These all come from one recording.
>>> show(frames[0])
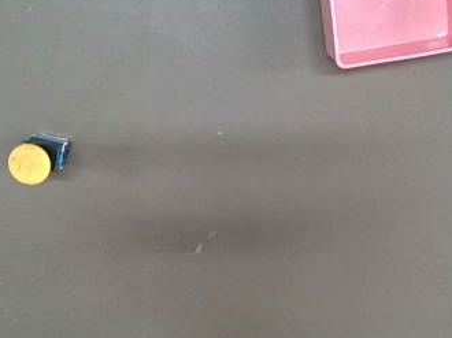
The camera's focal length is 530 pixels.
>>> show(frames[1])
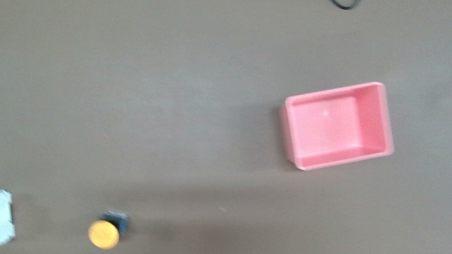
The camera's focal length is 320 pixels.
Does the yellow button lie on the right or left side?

Left.

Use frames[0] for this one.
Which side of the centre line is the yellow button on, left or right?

Left.

